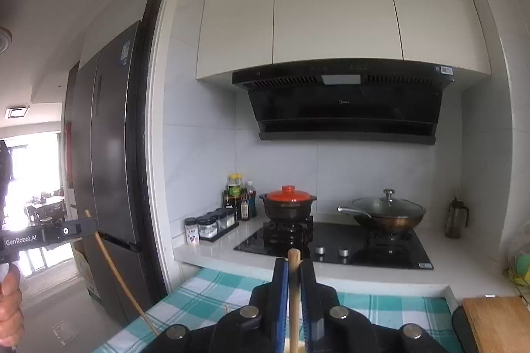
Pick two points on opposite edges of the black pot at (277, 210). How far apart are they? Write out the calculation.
Real span ≈ 19.7 cm
Edge pixels: (264, 207), (310, 209)
Span in the image = sqrt((310 - 264)^2 + (209 - 207)^2) = 46 px
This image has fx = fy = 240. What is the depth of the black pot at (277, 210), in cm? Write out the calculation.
Depth = focal length * real span / span in the image = 240 * 19.7 / 46 = 102.8 cm
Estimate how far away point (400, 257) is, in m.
0.806
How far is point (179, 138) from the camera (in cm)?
88.8
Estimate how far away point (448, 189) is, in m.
1.047
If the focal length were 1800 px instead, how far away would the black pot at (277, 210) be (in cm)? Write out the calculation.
Depth = focal length * real span / span in the image = 1800 * 19.7 / 46 = 770.9 cm
